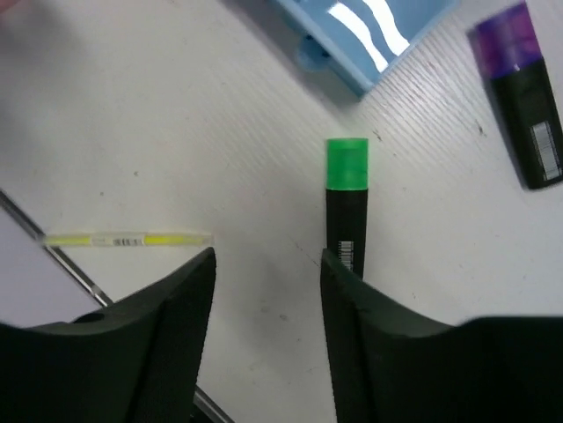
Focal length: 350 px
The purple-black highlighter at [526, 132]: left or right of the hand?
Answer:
Right
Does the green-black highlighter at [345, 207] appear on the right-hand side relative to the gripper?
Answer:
Yes
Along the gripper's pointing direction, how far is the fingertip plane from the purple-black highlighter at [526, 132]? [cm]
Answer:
8.2 centimetres
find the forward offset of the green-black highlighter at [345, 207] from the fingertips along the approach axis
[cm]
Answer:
6.5 centimetres
